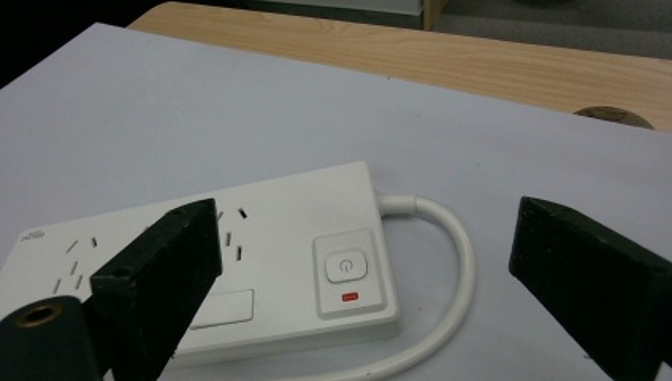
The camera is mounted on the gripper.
Input: Give your best guess for how wide the power button located at column 343, row 267 is. (in mm) Number only.
Output: 13
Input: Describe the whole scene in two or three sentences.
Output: A white power strip with several sockets, a power button and a small red indicator lies on a pale sheet covering most of a wooden table. Its thick white cord curves out from one end and back toward the bottom of the photo. Two dark gripper fingers reach in from the left and right sides.
Input: How long is the power button located at column 343, row 267 in actual size? (in mm) Number only.
Output: 19
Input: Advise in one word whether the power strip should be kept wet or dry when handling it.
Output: Dry
Input: What distance is the power button located at column 343, row 267 from the camera at? (in mm) Number only.
Output: 151
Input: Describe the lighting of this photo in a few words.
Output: Dim and soft, with dark corners
